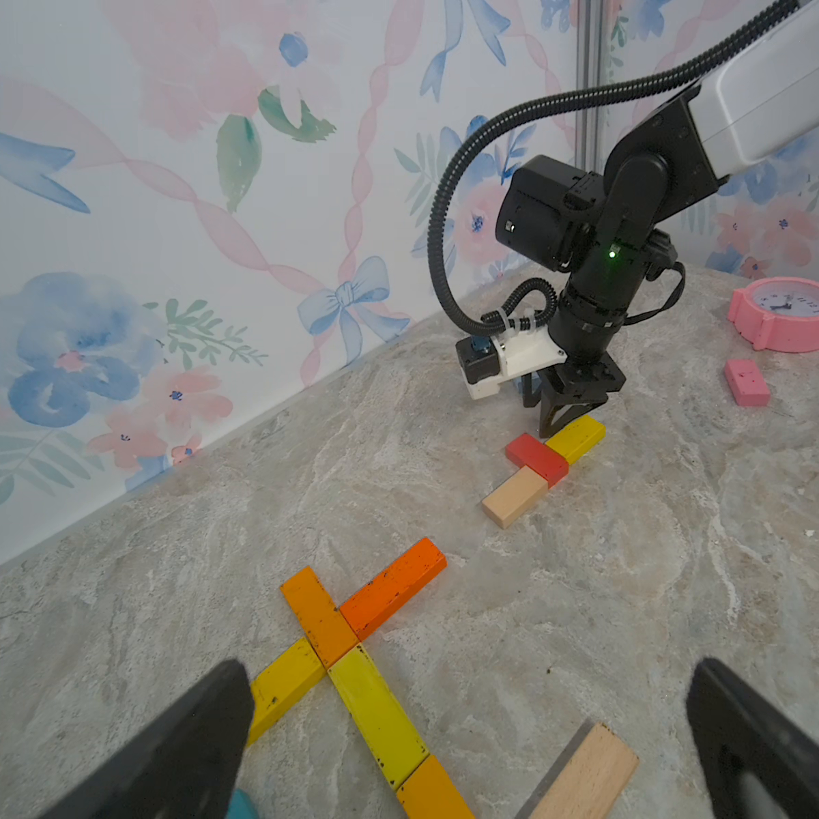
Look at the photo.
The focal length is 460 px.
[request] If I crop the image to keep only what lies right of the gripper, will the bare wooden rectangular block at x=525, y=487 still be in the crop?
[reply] yes
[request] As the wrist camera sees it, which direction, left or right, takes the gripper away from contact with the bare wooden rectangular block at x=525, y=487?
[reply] left
